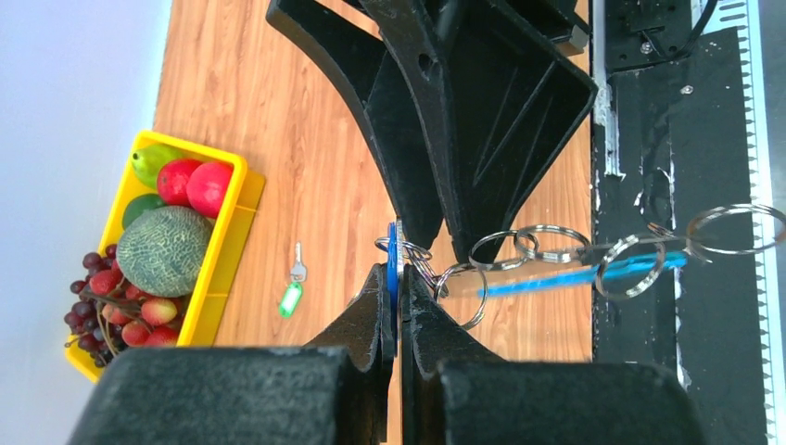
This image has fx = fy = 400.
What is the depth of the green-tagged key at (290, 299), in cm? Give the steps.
Real size: about 4.8 cm
Edges: (283, 316), (298, 282)
Size in the image = sqrt((298 - 283)^2 + (316 - 282)^2) = 37 px
Distance = focal length * real size / size in the image = 400 * 4.8 / 37 = 51.9 cm
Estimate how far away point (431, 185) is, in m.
0.18
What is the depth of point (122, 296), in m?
0.53
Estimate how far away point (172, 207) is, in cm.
52.2
